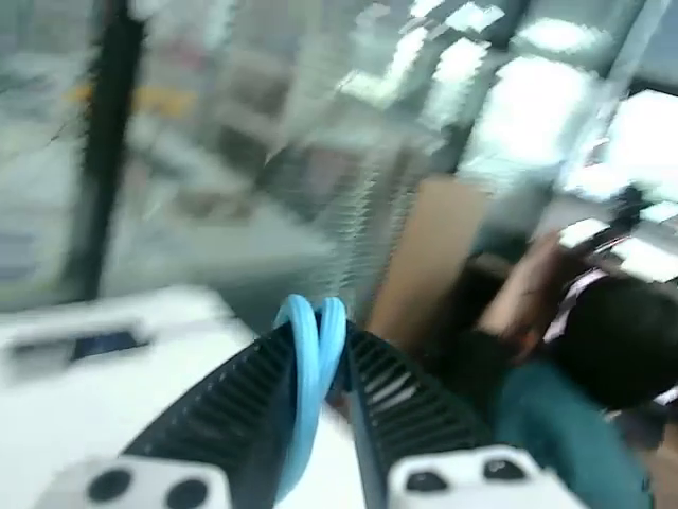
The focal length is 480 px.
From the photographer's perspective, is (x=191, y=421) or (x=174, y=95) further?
(x=174, y=95)

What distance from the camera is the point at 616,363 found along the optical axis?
768 mm

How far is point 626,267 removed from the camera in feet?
3.424

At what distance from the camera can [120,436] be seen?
539 mm

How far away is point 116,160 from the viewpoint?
0.657m

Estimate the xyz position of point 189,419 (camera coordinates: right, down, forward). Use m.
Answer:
(-0.031, 0.032, 0.093)

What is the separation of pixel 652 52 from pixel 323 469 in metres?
1.908

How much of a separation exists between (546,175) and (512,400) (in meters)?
1.119

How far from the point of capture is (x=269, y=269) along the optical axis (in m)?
0.999

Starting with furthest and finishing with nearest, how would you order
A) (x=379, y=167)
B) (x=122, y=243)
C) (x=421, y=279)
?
(x=421, y=279)
(x=379, y=167)
(x=122, y=243)

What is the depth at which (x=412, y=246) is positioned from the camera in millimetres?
1280

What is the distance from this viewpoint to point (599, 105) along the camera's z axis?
1.740 m

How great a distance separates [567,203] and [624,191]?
84.9cm

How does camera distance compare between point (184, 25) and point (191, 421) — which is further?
point (184, 25)

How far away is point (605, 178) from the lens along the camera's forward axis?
1923 millimetres

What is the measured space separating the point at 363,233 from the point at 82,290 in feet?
2.017

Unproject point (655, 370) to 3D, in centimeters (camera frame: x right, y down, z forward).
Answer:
(47.6, 18.0, 74.6)

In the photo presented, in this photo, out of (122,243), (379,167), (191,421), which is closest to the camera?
(191,421)

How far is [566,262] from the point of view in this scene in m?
1.145

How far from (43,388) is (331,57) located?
655 mm

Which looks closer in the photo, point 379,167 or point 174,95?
point 174,95

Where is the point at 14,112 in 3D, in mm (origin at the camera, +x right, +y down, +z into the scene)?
(-403, -170, 573)

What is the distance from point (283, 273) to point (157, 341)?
368 millimetres
